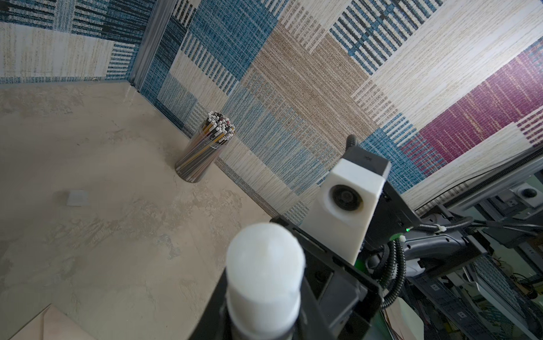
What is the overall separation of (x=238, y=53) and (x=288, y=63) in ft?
0.508

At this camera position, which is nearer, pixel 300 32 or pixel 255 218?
pixel 300 32

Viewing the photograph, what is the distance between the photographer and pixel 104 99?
20.10 inches

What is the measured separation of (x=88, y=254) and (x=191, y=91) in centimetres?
51.9

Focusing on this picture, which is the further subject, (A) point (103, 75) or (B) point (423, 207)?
(B) point (423, 207)

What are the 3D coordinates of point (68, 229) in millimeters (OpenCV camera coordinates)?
(-334, 91, 308)

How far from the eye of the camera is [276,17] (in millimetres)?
524

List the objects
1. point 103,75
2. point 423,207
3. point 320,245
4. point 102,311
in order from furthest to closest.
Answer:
point 423,207
point 103,75
point 102,311
point 320,245

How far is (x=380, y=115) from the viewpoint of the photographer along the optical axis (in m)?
0.567

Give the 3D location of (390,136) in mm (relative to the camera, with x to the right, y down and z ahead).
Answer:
(348, -92, 585)

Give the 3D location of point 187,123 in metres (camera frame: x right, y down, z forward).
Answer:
(-0.316, -0.160, 0.709)

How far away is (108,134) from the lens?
0.459 m

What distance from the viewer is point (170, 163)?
1.764 feet

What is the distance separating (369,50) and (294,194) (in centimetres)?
46.6

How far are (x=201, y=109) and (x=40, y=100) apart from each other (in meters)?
0.381

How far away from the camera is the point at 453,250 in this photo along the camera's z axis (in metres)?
0.364

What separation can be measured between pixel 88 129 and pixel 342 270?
575 mm

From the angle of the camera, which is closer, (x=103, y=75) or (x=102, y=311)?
(x=102, y=311)

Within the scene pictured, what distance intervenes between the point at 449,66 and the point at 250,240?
2.200 ft

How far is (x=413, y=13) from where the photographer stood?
0.466 metres

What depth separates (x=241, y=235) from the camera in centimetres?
6.4

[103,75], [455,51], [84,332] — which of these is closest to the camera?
[84,332]

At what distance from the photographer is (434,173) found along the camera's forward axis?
60.3 cm
